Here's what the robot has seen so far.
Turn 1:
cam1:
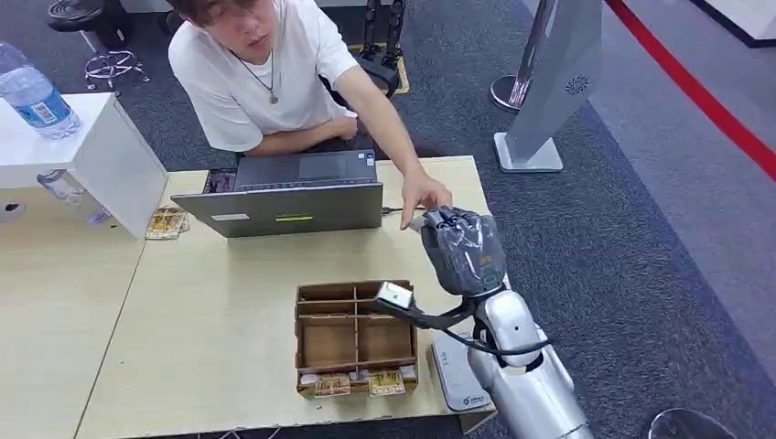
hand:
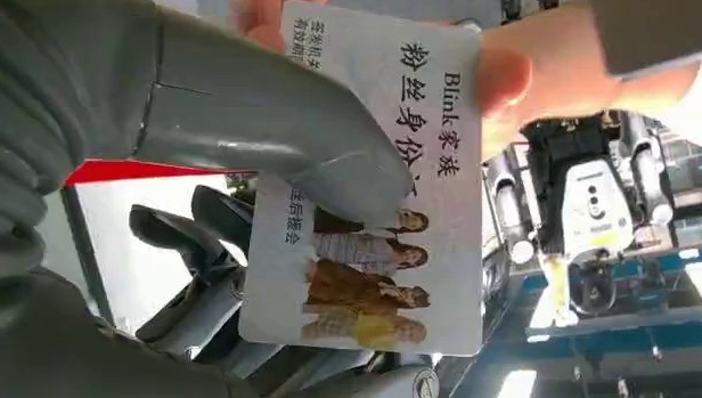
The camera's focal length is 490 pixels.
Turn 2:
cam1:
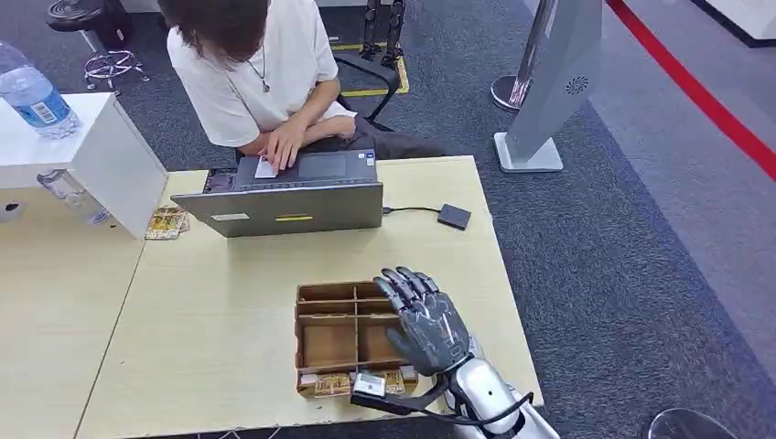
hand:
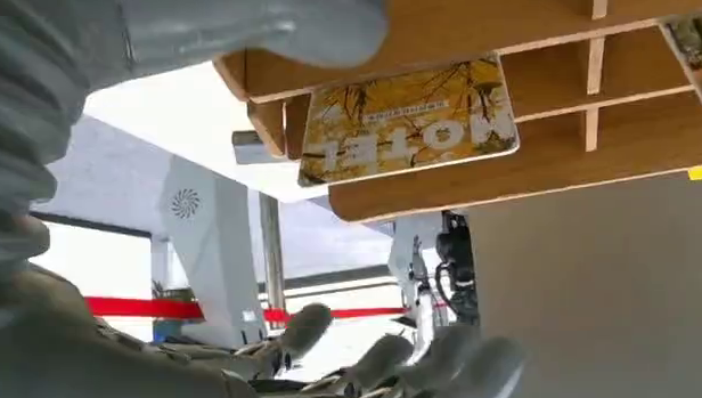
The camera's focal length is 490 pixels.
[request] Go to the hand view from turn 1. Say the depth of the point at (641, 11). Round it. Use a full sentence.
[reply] In camera coordinates, the point at (641, 11) has a depth of 0.2 metres.
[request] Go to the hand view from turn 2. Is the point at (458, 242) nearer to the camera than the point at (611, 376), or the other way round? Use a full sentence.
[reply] For the point at (611, 376) versus the point at (458, 242), closer to the camera is the point at (611, 376).
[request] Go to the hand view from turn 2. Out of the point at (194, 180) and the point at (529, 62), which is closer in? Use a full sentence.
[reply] For the point at (194, 180) versus the point at (529, 62), closer to the camera is the point at (529, 62).
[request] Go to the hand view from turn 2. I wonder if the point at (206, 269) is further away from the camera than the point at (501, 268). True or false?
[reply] true
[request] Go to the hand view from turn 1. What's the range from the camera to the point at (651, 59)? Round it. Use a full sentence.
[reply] The range from the camera to the point at (651, 59) is 0.2 metres.
